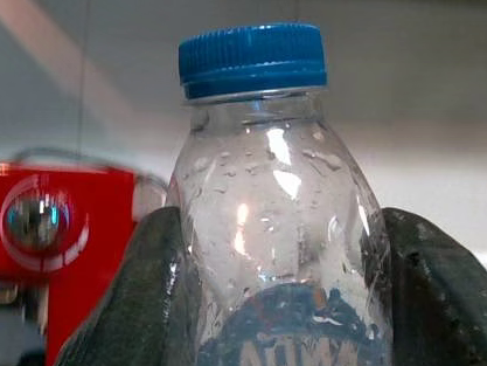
From this photo, how wide is the blue cap, in cm? Return JSON. -> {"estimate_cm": 1.0}
Distance between the blue cap seen at column 270, row 56 and the red coffee machine seen at column 49, row 229 please
Answer in cm. Return JSON. -> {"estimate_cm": 35.7}
What would a ruler say the blue cap is, lengthwise, in cm? Return JSON. -> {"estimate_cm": 2.6}
